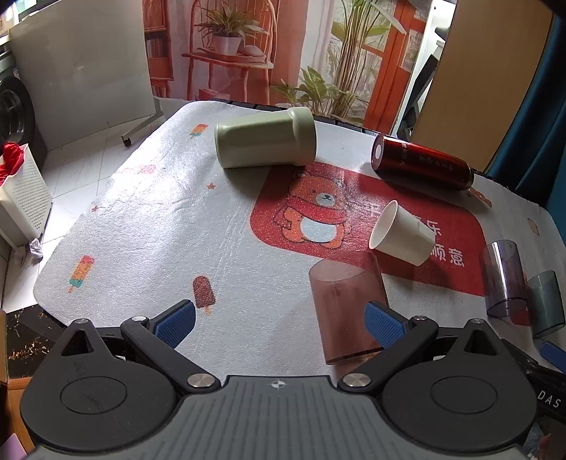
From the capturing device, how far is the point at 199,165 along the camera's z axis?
1.256 feet

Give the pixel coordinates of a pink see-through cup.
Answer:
(348, 304)

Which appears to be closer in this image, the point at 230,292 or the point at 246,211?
the point at 230,292

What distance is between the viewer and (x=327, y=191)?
0.372 metres

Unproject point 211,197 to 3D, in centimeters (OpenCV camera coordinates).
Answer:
(-9.2, -5.7, 34.3)

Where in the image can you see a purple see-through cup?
(502,280)

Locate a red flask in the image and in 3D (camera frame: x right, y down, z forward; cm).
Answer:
[423,163], at (23.3, -12.5, 37.2)

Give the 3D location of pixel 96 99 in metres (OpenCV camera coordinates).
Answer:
(-1.127, -0.866, 1.158)

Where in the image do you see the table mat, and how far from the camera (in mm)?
(149,226), 307 mm

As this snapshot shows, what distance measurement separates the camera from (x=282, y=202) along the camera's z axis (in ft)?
1.155

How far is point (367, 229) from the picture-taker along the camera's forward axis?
33.8cm

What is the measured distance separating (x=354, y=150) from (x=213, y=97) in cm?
90.0

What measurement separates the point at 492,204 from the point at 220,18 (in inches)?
42.84

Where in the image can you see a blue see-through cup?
[547, 304]

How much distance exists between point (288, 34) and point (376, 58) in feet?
1.041

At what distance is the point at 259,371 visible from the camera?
223mm

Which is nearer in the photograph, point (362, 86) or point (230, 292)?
point (230, 292)

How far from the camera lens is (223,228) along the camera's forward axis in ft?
1.038

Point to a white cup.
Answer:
(402, 235)

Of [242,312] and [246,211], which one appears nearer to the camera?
[242,312]

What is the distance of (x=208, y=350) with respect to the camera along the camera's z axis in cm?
22.9

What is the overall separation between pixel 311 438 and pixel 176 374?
0.131 ft

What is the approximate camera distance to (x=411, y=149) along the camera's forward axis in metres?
0.370
